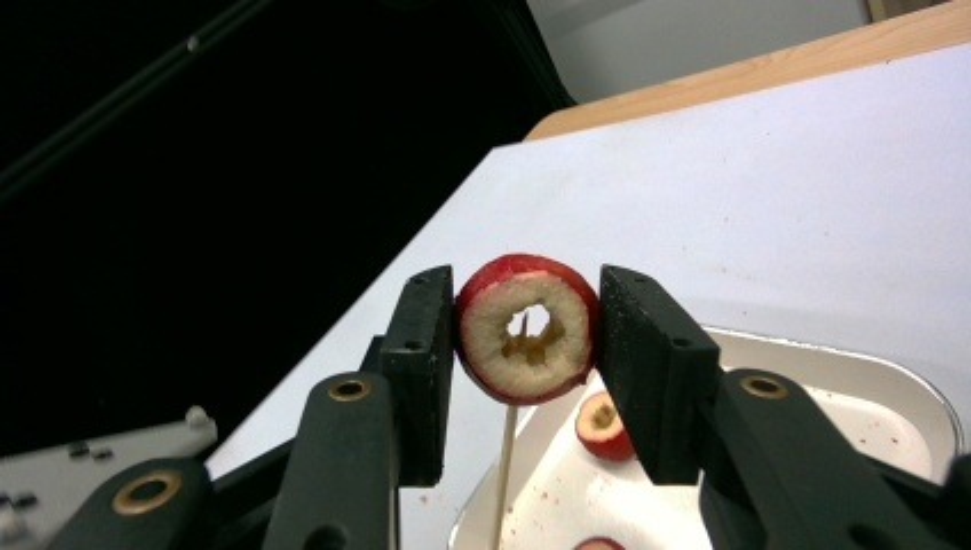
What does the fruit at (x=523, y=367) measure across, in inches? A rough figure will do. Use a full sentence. The estimated width of the fruit at (x=523, y=367) is 1in.
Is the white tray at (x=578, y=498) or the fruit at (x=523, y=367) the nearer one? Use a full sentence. Comparing the white tray at (x=578, y=498) and the fruit at (x=523, y=367), the smaller distance from the camera belongs to the fruit.
